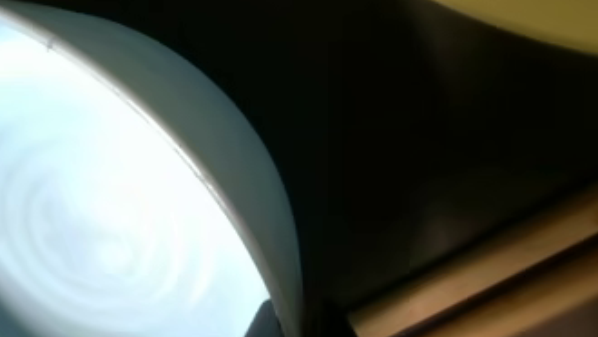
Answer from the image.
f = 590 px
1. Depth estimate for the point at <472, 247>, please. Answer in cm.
I'd estimate 11.8 cm.
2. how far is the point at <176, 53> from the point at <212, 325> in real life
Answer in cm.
Around 6.0 cm.
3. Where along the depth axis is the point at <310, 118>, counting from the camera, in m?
Estimated at 0.117 m.
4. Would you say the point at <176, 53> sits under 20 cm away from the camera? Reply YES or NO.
YES.
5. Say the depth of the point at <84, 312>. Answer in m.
It's about 0.138 m away.
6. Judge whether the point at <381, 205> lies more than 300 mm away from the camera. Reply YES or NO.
NO.
